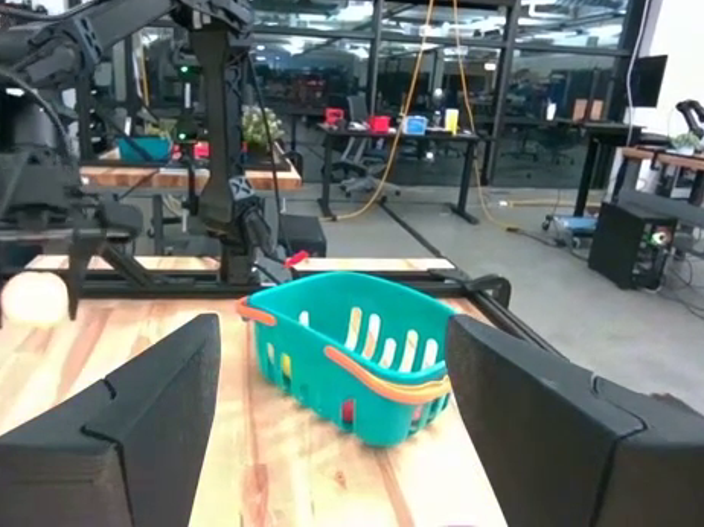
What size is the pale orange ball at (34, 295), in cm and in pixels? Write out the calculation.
Real size ≈ 4.6 cm
Endpoints: (34, 271), (34, 325)
Apparent size = 325 - 271 = 54 px
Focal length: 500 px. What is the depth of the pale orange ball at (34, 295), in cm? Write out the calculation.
Depth = focal length * real size / apparent size = 500 * 4.6 / 54 = 42.6 cm
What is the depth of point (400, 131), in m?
4.349
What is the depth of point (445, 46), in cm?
464.7
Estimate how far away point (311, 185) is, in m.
4.979
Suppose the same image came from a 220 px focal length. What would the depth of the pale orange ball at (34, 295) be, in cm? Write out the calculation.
Depth = focal length * real size / apparent size = 220 * 4.6 / 54 = 18.7 cm
